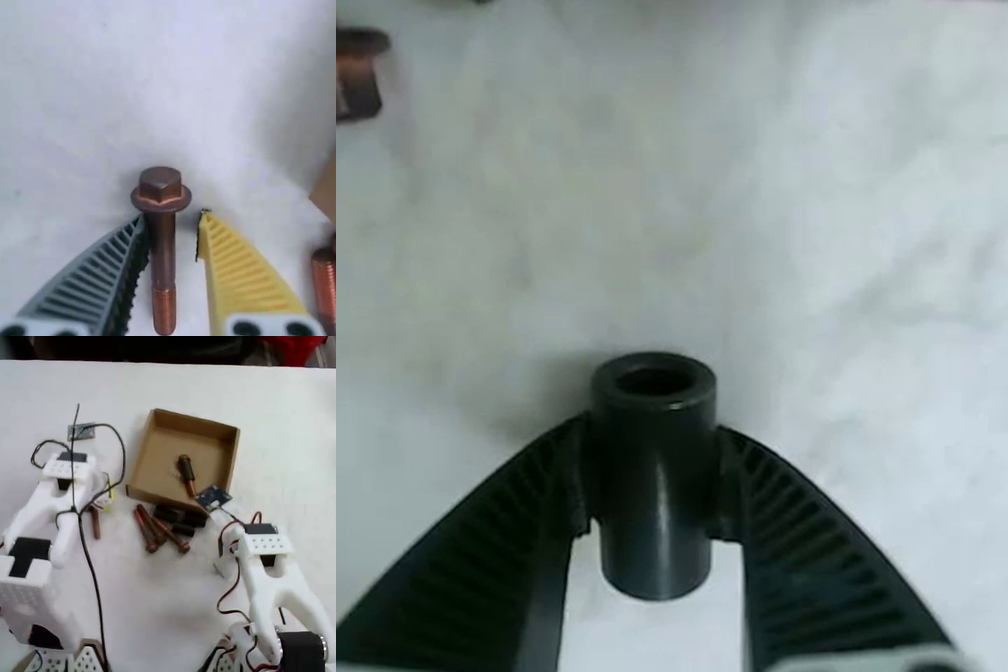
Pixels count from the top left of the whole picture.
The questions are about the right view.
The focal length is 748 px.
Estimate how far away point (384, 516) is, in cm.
14.3
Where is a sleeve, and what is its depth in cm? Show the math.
Position in the image: (654, 459)
Edge pixels: (649, 351), (649, 601)
Size in the image = 601 - 351 = 250 px
Real size ~ 4.4 cm
Depth = focal length * real size / size in the image = 748 * 4.4 / 250 = 13.2 cm
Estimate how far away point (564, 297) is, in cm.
12.6
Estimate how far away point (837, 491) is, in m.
0.143
